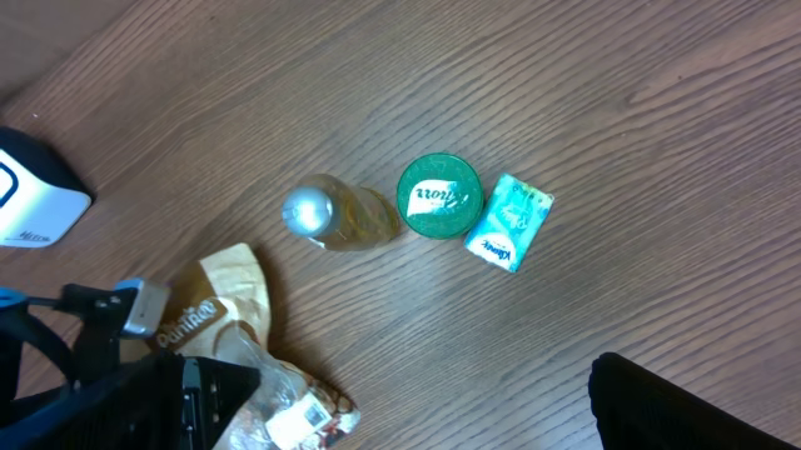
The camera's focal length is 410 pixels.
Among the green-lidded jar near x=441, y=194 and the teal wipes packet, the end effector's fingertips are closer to the green-lidded jar.
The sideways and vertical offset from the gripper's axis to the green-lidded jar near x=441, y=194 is 3.1 cm right and 3.3 cm down.
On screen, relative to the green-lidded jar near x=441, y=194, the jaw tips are lower.
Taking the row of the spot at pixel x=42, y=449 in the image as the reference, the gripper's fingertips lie above it.
